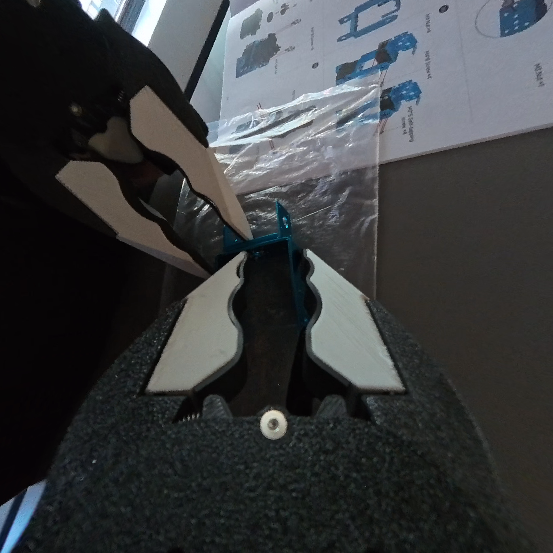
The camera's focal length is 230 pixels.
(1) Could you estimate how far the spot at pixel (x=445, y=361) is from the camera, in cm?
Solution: 11.7 centimeters
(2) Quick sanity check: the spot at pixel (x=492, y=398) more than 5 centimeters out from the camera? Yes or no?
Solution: yes
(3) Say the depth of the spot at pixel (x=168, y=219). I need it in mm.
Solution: 228 millimeters
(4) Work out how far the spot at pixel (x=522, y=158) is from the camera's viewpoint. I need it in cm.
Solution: 12.0 centimeters
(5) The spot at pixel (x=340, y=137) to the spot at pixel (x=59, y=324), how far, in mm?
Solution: 267 millimeters
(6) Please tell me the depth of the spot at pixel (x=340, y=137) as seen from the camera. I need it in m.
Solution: 0.165 meters
